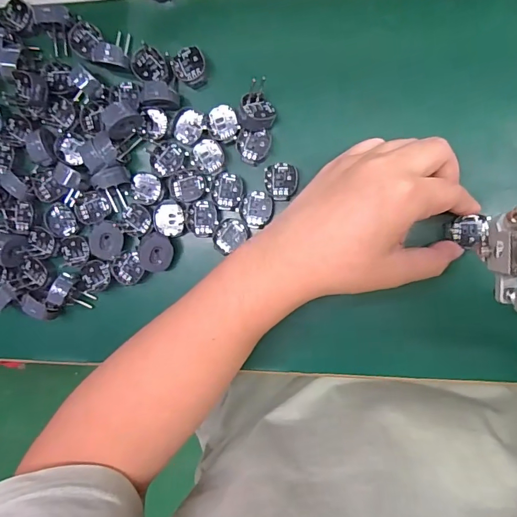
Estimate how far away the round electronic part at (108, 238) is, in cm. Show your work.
Edge pixels: (105, 221), (105, 260)
Real span ≈ 3.1 cm
Span in pixels = 260 - 221 = 39 px
Focal length ≈ 420 px
Distance from the camera = focal length * real span / span in pixels = 420 * 3.1 / 39 = 33.4 cm
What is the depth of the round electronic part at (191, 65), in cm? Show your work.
Edge pixels: (194, 46), (194, 89)
Real span ≈ 3.3 cm
Span in pixels = 89 - 46 = 43 px
Distance from the camera = focal length * real span / span in pixels = 420 * 3.3 / 43 = 32.2 cm
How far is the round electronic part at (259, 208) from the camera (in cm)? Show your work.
Edge pixels: (257, 190), (257, 230)
Real span ≈ 3.0 cm
Span in pixels = 230 - 190 = 40 px
Distance from the camera = focal length * real span / span in pixels = 420 * 3.0 / 40 = 31.5 cm
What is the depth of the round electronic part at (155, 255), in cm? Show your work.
Edge pixels: (155, 231), (155, 273)
Real span ≈ 3.2 cm
Span in pixels = 273 - 231 = 42 px
Distance from the camera = focal length * real span / span in pixels = 420 * 3.2 / 42 = 32.0 cm
